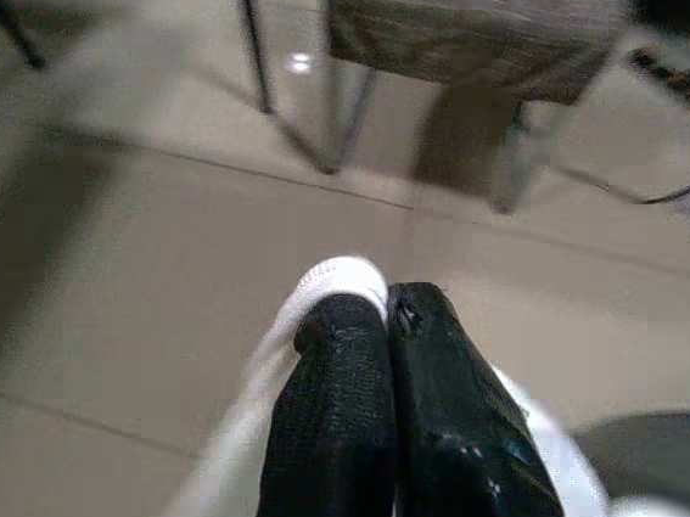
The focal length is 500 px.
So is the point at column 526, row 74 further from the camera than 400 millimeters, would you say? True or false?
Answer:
True
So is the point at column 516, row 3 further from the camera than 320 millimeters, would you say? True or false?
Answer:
True
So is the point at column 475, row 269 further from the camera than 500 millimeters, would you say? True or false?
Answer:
True
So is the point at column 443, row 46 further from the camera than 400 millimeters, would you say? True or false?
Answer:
True
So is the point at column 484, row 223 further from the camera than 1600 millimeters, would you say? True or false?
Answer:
False
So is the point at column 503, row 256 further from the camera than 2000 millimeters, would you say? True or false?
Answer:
False
